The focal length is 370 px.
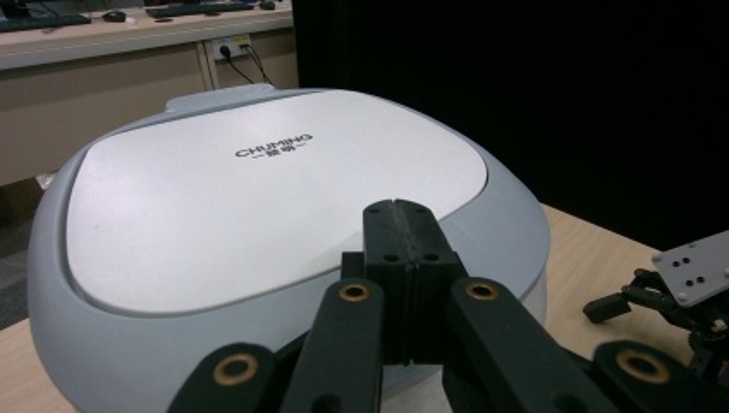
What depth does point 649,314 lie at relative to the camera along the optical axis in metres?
0.41

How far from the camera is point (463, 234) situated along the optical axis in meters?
0.13

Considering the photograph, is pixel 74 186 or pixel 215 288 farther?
pixel 74 186

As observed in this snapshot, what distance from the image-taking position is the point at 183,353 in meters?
0.08

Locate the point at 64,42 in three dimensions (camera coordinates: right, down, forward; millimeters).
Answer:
(-943, -517, 1164)

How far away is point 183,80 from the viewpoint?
58.12 inches

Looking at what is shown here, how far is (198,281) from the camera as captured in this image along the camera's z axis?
0.358ft

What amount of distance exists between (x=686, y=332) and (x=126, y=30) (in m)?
1.65

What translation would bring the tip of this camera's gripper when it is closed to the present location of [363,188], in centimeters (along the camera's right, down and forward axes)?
(-1.0, -1.5, 3.1)

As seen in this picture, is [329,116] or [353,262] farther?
[329,116]

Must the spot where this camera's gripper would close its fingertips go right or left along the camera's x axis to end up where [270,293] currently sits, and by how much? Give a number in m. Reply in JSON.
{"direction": "left", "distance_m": 0.036}

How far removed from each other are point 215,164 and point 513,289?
13.1 cm

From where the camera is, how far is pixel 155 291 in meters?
0.11

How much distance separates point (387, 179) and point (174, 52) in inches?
61.43

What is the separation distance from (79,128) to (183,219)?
1.53 m

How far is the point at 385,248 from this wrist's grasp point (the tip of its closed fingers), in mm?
29

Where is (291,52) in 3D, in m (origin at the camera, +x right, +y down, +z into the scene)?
(-0.339, -0.715, 1.726)

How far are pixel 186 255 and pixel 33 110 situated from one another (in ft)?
4.97

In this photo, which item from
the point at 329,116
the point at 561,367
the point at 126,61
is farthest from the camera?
the point at 126,61

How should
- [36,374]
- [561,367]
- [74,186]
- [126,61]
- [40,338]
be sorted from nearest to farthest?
[561,367]
[40,338]
[74,186]
[36,374]
[126,61]

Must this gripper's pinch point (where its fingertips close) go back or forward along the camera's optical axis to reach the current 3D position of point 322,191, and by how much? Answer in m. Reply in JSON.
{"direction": "forward", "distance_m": 0.027}

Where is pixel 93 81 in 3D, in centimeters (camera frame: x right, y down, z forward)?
(-92.5, -42.7, 126.4)

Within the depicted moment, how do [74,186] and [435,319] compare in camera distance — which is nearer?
[435,319]

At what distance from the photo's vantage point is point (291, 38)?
5.559 ft

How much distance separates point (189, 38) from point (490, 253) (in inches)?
62.60

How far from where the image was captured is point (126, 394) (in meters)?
0.09

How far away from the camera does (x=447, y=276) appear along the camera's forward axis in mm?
79
